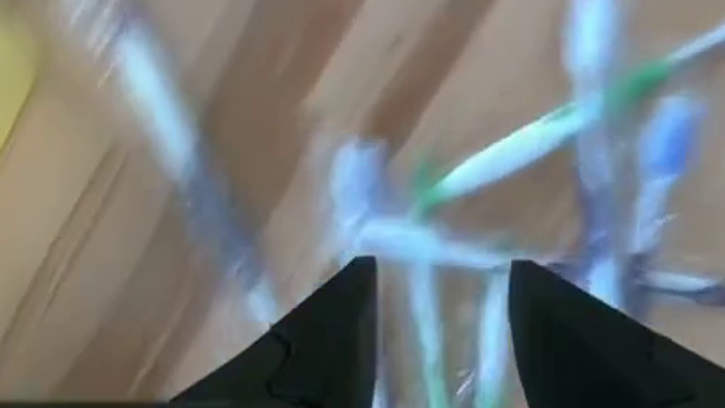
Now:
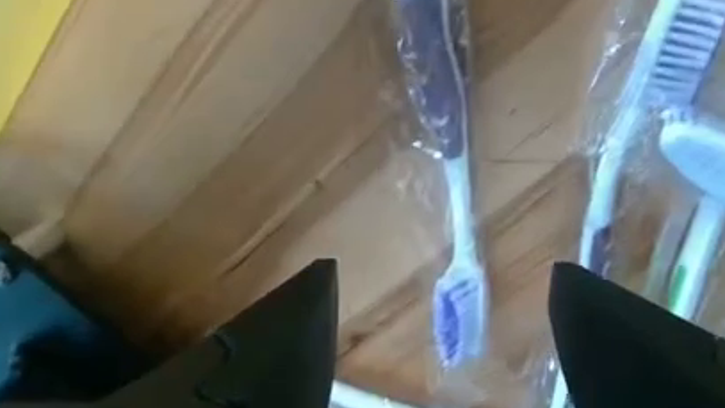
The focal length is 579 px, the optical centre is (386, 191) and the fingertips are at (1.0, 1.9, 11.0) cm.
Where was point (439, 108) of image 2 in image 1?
[235, 258]
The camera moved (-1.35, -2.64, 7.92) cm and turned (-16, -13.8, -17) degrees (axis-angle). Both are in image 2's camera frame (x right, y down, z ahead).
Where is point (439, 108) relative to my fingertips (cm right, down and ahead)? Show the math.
Same point in image 1: (235, 258)
Lens distortion: small
With the camera's turn undone = (235, 258) rotated by (16, 13.8, 17) degrees = (387, 71)
Shift in x = 387 − 439 = -52 px
Pixels from centre = 387 − 386 = 1 px
Depth = (focal length × move right − pixels from centre × move ahead) ÷ shift = (579 × (-1.35) − 1 × 7.92) ÷ (-52) = (-781.65 − 7.92) ÷ (-52) = -789.57 ÷ (-52) = 15.2 cm
Right of the camera = (x − centre x) × depth ÷ focal length = (439 − 386) × 15.2 ÷ 579 = 1.4 cm
Down from the camera = (y − centre y) × depth ÷ focal length = (108 − 191) × 15.2 ÷ 579 = -2.2 cm
Offset = (right, down, depth) − fingertips = (1.4, -2.2, 15.2) − (1.0, 1.9, 11.0) = (0.4, -4.1, 4.2) cm
Would closing now pinch that exact spot? no
